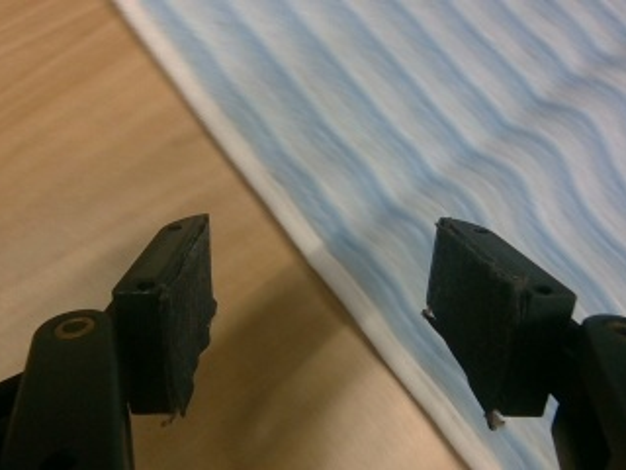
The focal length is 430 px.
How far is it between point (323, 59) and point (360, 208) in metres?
0.059

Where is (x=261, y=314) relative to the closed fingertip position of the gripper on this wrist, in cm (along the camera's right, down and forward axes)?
(-1.8, 1.7, 1.9)

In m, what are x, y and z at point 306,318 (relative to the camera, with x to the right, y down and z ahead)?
(-0.002, 0.026, 0.135)

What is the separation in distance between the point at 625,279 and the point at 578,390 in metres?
0.110

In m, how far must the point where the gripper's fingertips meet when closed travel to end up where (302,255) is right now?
0.027

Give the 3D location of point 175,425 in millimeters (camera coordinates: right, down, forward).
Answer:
(-40, 56, 121)

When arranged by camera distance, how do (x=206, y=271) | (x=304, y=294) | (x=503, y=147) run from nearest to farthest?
(x=206, y=271), (x=304, y=294), (x=503, y=147)

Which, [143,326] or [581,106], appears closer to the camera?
[143,326]

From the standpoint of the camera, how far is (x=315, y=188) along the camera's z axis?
0.478 feet

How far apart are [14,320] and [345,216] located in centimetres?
10.8

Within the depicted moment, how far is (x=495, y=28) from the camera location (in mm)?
174

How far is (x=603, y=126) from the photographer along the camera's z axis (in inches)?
6.69

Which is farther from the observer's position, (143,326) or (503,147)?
(503,147)

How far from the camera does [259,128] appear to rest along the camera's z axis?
0.485ft

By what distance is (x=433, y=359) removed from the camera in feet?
0.452

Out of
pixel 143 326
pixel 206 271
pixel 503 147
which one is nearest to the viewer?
pixel 143 326

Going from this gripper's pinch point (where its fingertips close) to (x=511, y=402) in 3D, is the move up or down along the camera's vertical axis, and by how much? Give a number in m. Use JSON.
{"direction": "down", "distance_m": 0.022}

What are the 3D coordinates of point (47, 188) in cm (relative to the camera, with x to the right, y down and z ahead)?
(-8.6, -1.5, 13.2)

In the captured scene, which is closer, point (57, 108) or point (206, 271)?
point (206, 271)

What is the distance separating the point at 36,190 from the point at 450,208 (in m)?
0.140

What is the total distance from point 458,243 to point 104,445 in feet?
0.241

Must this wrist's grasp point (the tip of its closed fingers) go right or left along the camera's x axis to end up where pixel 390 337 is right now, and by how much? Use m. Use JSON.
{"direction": "right", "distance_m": 0.023}

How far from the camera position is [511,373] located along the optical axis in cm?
7.6

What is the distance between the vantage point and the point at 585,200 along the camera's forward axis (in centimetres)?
16.1

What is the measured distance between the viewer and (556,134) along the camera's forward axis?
0.167 m

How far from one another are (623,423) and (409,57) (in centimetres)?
14.2

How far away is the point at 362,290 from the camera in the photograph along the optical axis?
0.140 m
